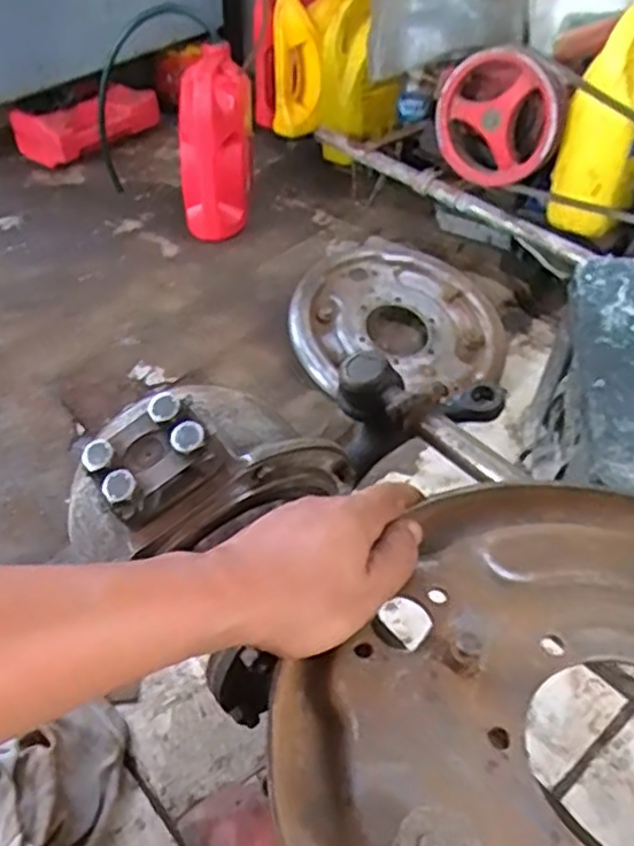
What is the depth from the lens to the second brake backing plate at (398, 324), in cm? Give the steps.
Edges: (287, 318), (501, 319)
Real size across the view ≈ 30.7 cm
Apparent size = √((501 − 287)² + (319 − 318)²) = 214 px
Focal length ≈ 720 px
Depth = focal length × real size / apparent size = 720 × 30.7 / 214 = 103.3 cm
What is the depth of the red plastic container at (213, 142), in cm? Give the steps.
Edges: (215, 44), (213, 241)
Real size across the view ≈ 32.5 cm
Apparent size = √((215 − 213)² + (241 − 44)²) = 197 px
Depth = focal length × real size / apparent size = 720 × 32.5 / 197 = 118.8 cm
